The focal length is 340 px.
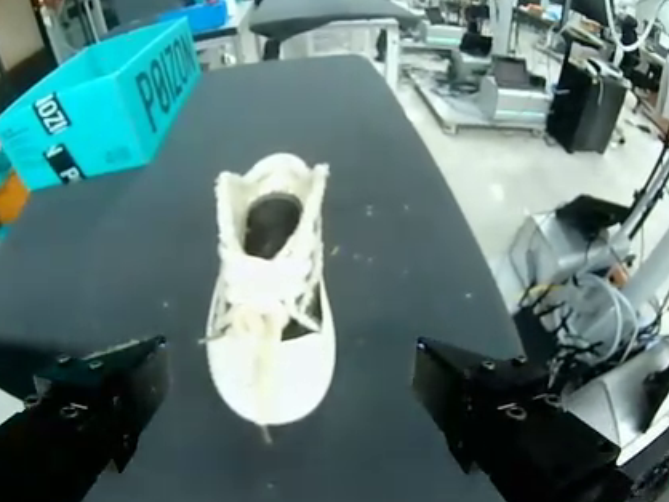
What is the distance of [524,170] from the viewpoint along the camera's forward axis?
5.295ft

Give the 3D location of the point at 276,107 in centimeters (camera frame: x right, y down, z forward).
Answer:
(-9.7, -24.7, 54.3)

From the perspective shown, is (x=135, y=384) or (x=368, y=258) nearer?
(x=135, y=384)

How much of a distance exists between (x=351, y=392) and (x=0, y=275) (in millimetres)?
489

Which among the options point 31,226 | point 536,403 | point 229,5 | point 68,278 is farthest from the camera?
point 229,5

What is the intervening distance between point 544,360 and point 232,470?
97.5 cm

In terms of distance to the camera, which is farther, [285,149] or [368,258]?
[285,149]

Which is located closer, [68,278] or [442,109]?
[68,278]

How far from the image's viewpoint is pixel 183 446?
8.26 inches

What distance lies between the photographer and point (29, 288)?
0.294m

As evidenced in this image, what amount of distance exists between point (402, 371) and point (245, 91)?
1.892ft

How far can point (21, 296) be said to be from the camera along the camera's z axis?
0.937ft

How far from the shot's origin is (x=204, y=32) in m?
1.165

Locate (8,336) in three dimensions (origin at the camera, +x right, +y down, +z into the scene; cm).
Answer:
(-37.2, 11.3, 24.7)

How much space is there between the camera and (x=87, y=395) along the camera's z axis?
0.187 feet

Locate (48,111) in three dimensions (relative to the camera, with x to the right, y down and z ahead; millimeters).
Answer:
(-410, -200, 329)

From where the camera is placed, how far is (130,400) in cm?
7.2

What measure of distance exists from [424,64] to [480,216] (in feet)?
5.986

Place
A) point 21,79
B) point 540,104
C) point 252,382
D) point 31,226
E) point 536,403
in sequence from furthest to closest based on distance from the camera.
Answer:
1. point 21,79
2. point 540,104
3. point 31,226
4. point 252,382
5. point 536,403

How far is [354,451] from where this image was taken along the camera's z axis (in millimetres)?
215

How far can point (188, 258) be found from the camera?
1.082ft

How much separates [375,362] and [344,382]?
0.097 feet

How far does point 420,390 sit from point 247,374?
0.132 m
